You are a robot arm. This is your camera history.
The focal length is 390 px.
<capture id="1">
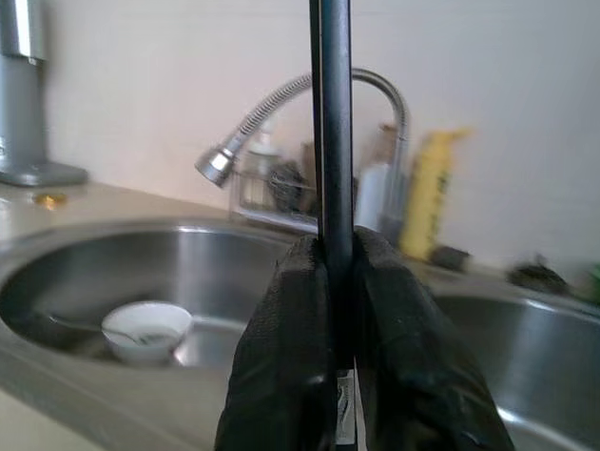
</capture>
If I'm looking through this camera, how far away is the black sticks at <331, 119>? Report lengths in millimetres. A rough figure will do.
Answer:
81 mm
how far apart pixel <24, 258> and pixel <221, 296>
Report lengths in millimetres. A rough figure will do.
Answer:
271 mm
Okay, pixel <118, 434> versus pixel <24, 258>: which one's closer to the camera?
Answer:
Pixel <118, 434>
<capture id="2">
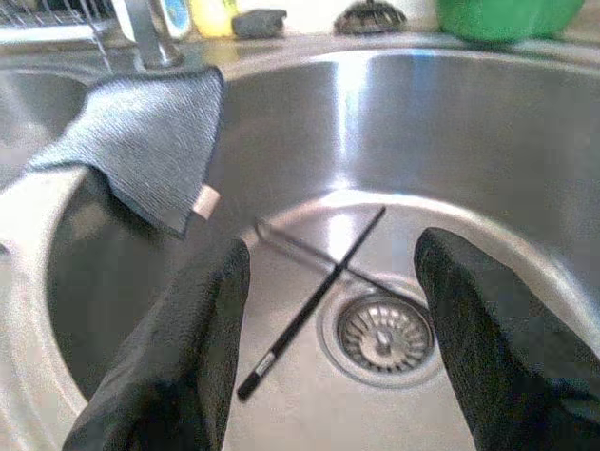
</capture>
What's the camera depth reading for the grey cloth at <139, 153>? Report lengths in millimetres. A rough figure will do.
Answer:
256 mm
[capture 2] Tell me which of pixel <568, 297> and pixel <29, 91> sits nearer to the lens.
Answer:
Pixel <568, 297>
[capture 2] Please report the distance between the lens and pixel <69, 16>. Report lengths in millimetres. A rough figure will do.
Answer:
380 mm
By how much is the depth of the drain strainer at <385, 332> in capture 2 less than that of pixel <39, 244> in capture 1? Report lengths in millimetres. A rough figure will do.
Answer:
144 mm
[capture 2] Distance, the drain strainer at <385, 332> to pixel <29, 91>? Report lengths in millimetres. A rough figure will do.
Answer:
423 mm
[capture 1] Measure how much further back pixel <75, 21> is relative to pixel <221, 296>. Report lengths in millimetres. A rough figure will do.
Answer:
219 mm
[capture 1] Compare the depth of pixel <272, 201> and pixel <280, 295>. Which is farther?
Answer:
Pixel <272, 201>
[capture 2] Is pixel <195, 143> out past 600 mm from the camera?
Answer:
No
